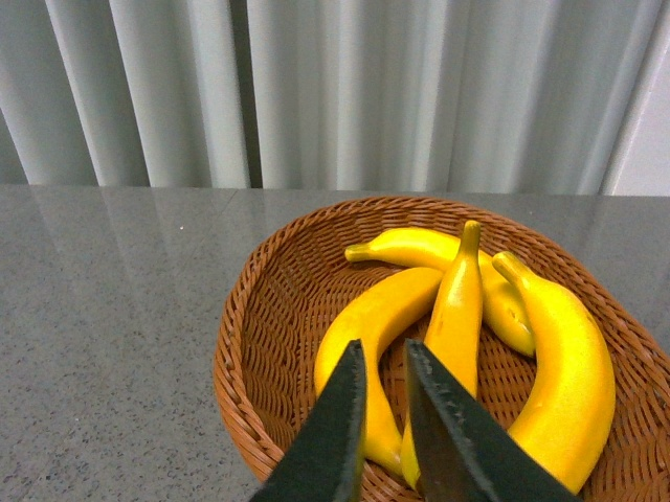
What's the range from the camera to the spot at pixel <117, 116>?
~60.3cm
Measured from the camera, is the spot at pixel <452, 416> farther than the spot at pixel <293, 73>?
No
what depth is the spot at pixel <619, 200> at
~60.5cm
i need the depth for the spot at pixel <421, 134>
~60.7cm
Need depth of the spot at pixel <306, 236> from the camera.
~37.3cm
